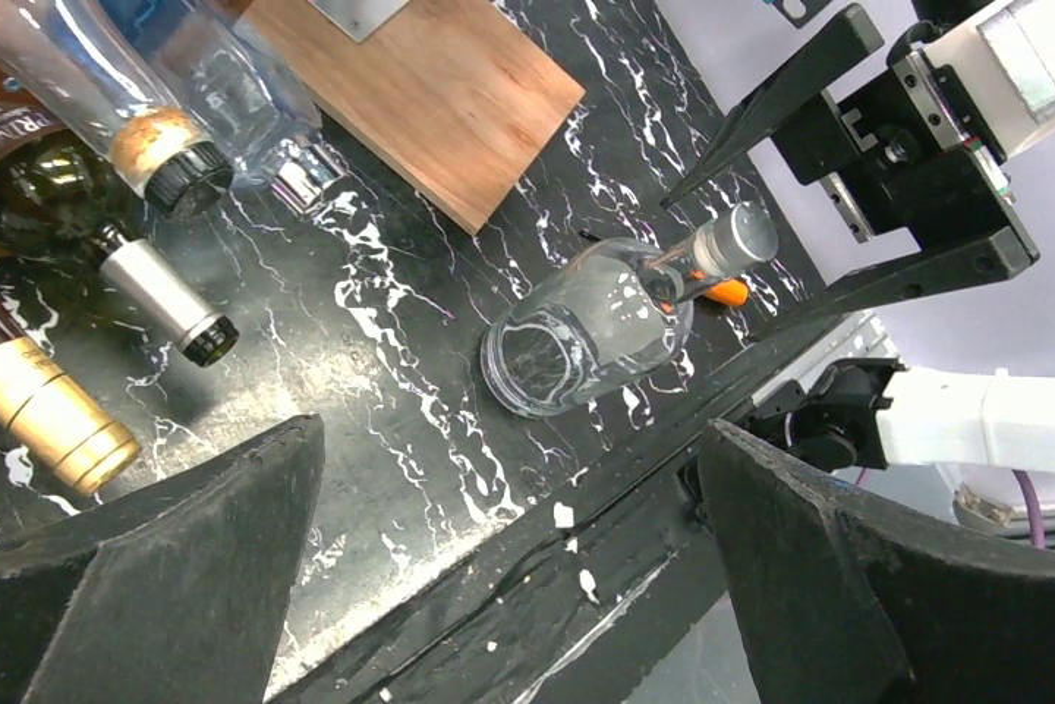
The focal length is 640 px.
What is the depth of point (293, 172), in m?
0.307
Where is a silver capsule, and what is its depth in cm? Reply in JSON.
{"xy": [151, 285], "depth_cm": 31.7}
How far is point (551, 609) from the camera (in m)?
0.467
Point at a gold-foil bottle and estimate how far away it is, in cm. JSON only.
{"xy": [27, 396], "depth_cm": 23.5}
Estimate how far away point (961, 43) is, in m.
0.244
